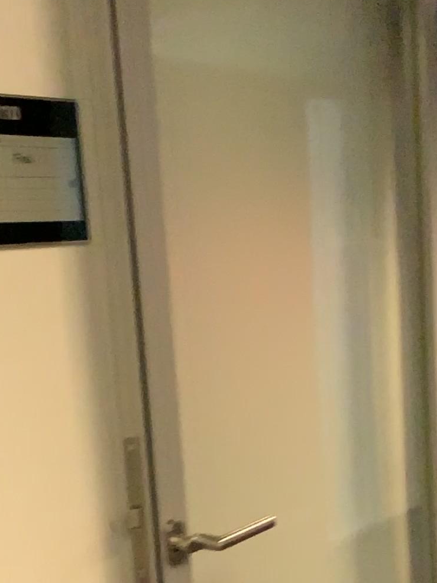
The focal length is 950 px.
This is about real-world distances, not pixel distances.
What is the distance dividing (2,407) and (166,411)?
26cm

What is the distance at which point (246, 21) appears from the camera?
178cm

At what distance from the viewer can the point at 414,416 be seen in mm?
2115

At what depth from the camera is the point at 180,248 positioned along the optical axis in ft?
5.41

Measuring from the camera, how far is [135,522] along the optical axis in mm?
1359

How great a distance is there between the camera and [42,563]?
1.41 meters

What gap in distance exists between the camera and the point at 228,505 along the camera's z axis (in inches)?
68.2

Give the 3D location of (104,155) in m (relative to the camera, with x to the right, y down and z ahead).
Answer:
(-0.16, -0.19, 1.34)

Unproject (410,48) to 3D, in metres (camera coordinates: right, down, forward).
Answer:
(0.38, -0.48, 1.95)

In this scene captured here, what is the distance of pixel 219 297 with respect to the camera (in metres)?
1.72

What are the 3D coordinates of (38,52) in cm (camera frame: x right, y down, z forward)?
(-26, -34, 140)

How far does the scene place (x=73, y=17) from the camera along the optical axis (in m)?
1.36

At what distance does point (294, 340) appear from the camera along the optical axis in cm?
188

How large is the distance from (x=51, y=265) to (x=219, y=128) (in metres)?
0.46
